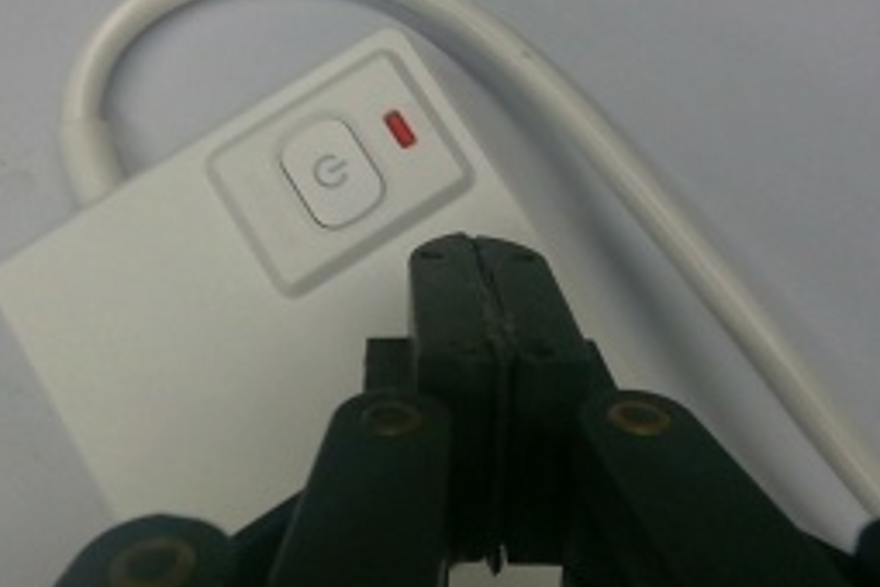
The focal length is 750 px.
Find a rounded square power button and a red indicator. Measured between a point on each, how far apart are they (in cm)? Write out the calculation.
Rounded square power button: pixel (333, 174), depth: about 12.6 cm
Red indicator: pixel (398, 126), depth: about 12.8 cm
Gap across the image: about 1.4 cm
Depth gap = 12.8 - 12.6 = 0.2 cm
Straight-line distance = sqrt(gap across the image^2 + depth gap^2) = sqrt(1.4^2 + 0.2^2) = 1.4 cm
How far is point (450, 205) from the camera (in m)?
0.128
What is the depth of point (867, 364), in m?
0.148
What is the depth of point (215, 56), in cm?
15.6
